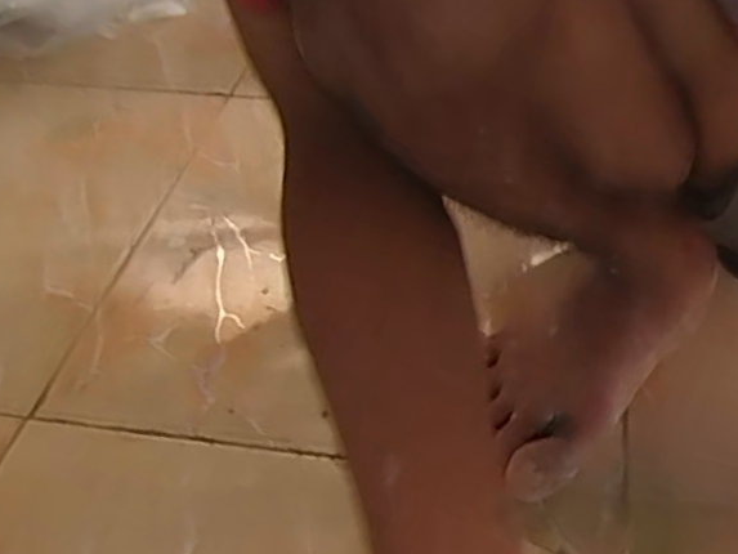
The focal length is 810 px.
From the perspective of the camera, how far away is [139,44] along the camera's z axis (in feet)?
2.969

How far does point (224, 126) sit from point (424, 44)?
0.597 m

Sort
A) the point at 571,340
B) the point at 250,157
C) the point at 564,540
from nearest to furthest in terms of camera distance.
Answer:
the point at 564,540 → the point at 571,340 → the point at 250,157

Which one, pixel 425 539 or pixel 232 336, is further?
pixel 232 336

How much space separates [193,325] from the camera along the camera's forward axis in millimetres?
626

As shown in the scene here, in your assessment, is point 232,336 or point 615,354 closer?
point 615,354

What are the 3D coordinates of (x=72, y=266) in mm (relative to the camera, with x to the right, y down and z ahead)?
(-234, -9, 665)

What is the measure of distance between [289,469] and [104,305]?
213 mm

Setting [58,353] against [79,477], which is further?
[58,353]

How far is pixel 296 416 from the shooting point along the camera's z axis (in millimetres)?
552

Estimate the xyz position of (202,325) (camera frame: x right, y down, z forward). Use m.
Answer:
(-0.124, 0.036, 0.626)

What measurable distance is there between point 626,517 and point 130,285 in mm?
410

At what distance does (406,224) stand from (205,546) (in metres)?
0.253

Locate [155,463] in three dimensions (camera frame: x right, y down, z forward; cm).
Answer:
(-13.8, 12.0, 54.6)

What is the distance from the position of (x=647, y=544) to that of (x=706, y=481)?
64 millimetres

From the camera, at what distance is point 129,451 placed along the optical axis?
554mm

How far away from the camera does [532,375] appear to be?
0.528 meters

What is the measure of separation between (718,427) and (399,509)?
29.6 cm

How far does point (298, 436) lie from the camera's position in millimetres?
544

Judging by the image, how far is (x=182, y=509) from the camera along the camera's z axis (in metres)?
0.519

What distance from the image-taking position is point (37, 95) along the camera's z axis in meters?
0.885

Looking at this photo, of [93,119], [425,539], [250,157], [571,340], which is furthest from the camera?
[93,119]

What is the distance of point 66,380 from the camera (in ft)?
1.952
